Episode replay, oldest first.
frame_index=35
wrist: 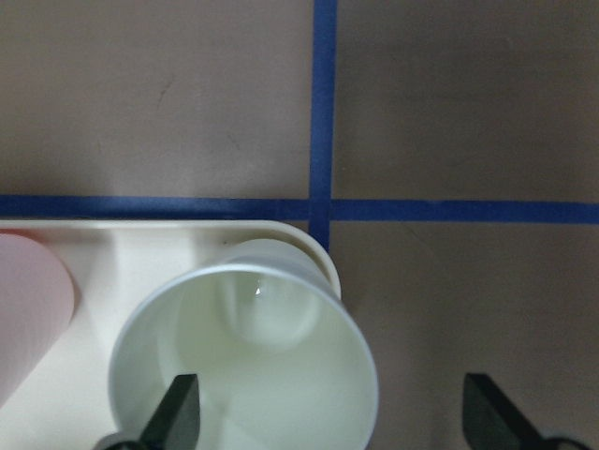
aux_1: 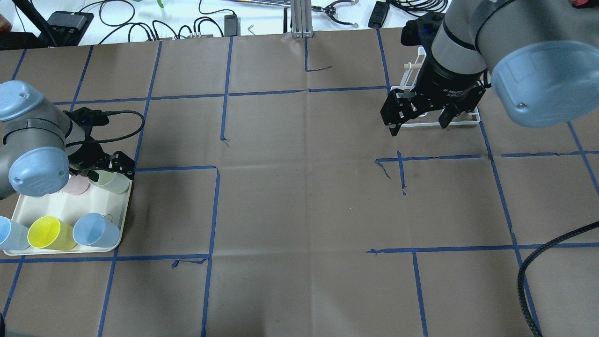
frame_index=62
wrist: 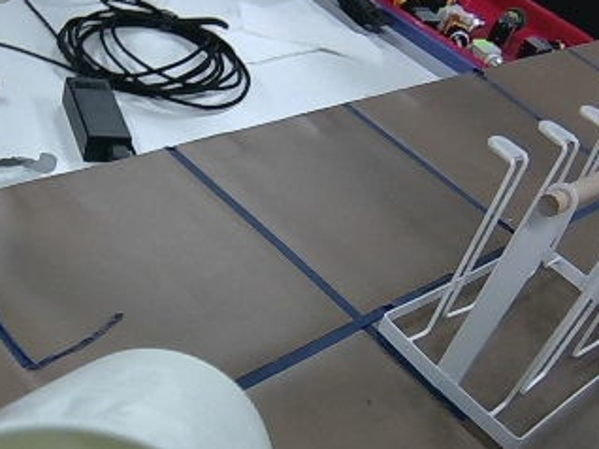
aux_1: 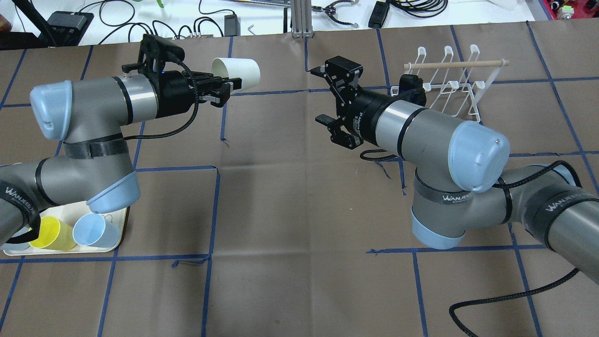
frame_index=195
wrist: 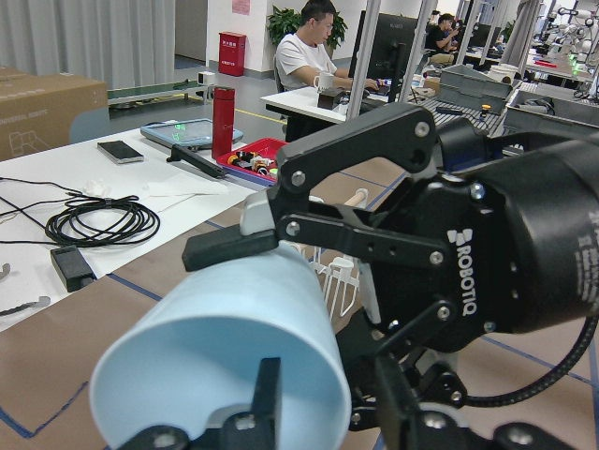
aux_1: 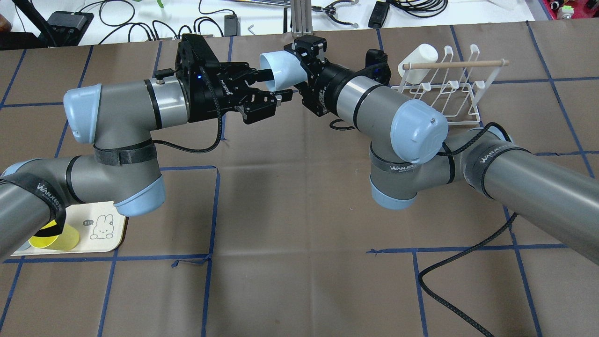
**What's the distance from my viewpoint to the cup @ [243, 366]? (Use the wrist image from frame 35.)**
Approximately 19 cm.

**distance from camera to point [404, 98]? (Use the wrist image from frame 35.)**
Approximately 19 cm.

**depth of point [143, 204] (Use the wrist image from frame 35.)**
Approximately 20 cm.

